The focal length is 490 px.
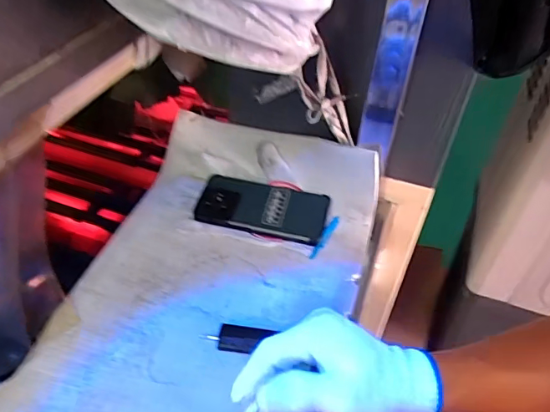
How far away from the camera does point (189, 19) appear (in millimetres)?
377

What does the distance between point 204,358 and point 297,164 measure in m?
0.279

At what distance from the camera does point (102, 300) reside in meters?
0.530

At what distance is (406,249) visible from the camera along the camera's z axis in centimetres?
74.7

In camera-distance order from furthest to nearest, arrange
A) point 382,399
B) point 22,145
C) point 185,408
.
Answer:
point 185,408 → point 22,145 → point 382,399

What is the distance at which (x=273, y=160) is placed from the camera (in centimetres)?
66.8

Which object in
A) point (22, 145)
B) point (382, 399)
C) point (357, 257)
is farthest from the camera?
point (357, 257)

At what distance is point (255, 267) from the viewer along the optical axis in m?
0.582

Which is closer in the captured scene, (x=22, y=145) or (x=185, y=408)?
(x=22, y=145)

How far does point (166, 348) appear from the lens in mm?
500

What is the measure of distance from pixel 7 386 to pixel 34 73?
11.33 inches

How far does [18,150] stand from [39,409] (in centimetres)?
23.3

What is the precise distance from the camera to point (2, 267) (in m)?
0.434

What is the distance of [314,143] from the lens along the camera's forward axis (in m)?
0.647

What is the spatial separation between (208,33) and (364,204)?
329 millimetres

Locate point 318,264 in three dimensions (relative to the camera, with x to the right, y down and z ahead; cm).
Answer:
(5.2, 7.0, 59.0)

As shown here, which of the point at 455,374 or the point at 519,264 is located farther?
the point at 519,264

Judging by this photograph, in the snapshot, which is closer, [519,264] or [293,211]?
[293,211]

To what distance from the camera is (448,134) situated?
0.621 metres

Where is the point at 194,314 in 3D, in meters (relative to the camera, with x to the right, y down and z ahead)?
(-0.088, 0.118, 0.532)

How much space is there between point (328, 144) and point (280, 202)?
97 mm

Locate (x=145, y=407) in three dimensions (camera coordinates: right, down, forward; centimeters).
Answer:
(-12.1, 18.7, 45.2)

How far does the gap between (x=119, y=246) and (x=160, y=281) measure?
0.072m
